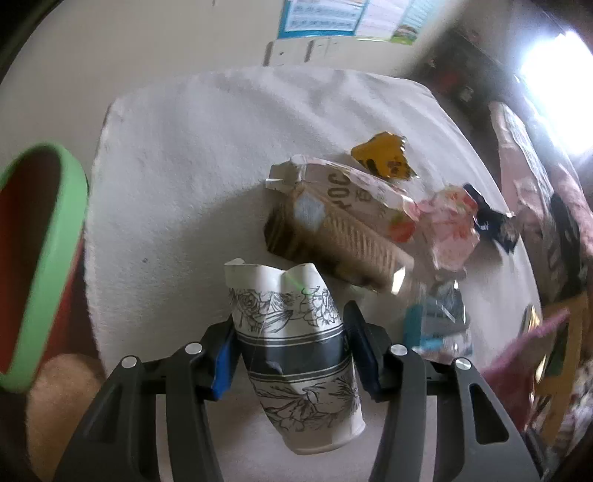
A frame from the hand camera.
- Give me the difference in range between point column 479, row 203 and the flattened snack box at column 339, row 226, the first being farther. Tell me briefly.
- Roughly 3 inches farther from the camera.
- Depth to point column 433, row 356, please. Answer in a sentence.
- It's about 4 inches away.
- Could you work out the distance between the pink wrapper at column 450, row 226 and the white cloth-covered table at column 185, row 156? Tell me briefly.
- Roughly 9 inches.
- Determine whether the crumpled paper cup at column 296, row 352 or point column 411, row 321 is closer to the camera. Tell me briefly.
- the crumpled paper cup at column 296, row 352
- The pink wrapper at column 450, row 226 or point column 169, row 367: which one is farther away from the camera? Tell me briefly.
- The pink wrapper at column 450, row 226, I'd say.
